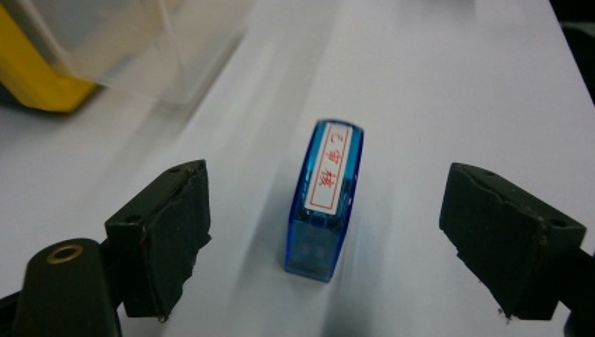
The estimated depth of the blue translucent stamp at (x=324, y=190) from the camera is 4 inches.
